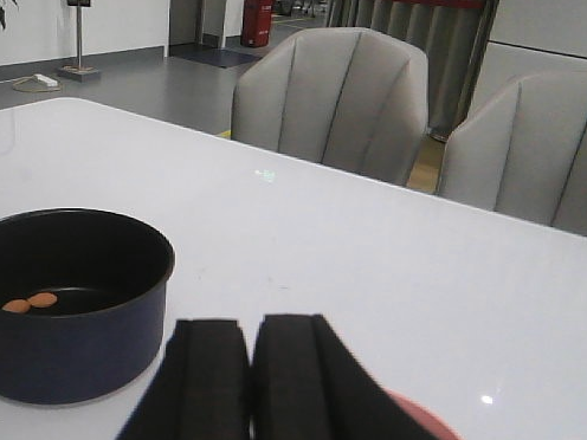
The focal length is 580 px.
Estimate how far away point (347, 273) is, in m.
0.661
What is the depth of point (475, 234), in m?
0.792
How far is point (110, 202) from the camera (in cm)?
76.6
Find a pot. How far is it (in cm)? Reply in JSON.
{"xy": [70, 351], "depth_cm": 40.8}
